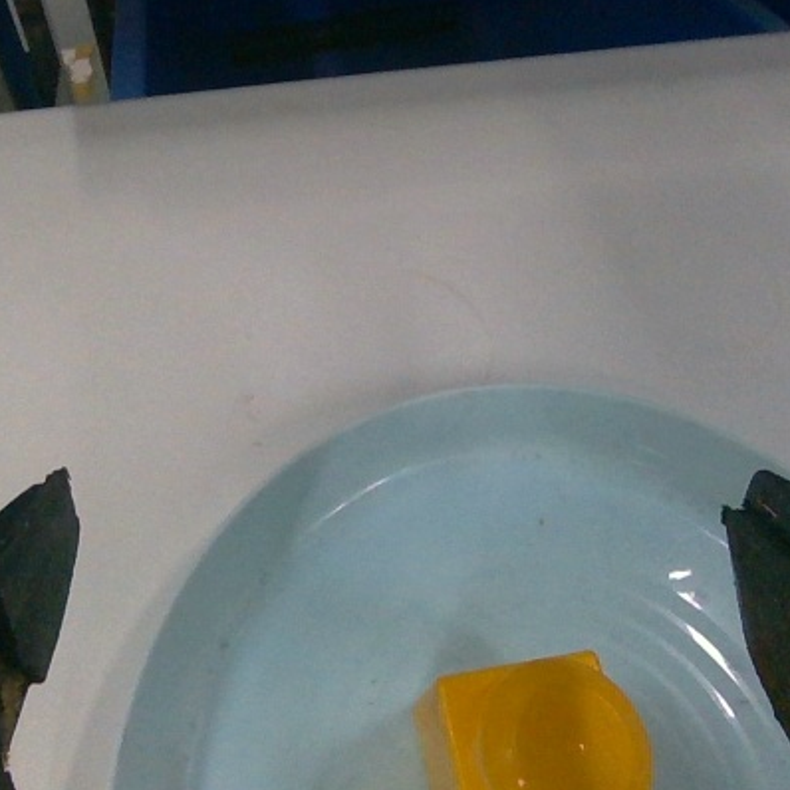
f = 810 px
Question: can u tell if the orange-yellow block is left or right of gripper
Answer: Right.

